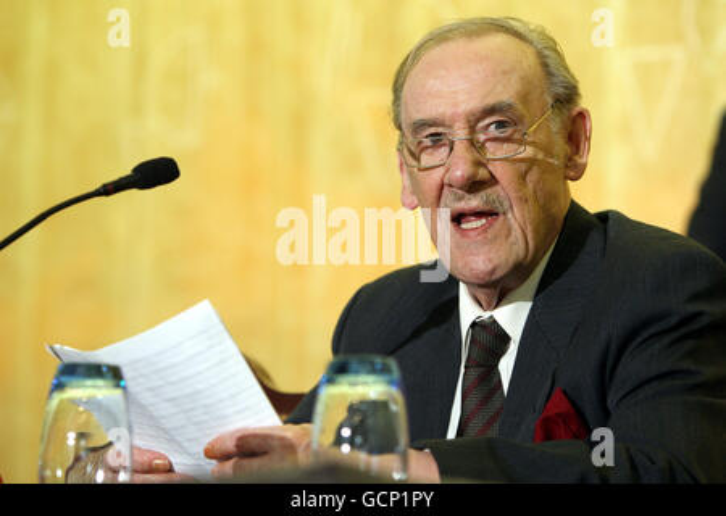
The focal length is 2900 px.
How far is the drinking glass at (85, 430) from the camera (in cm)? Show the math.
Edge pixels: (85, 362), (85, 483)
Actual size ≈ 8.8 cm
Size in pixels = 483 − 362 = 121 px
Depth = focal length × actual size / size in pixels = 2900 × 8.8 / 121 = 210.9 cm
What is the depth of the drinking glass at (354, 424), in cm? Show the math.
Edge pixels: (373, 354), (373, 472)
Actual size ≈ 8.4 cm
Size in pixels = 472 − 354 = 118 px
Depth = focal length × actual size / size in pixels = 2900 × 8.4 / 118 = 206.4 cm
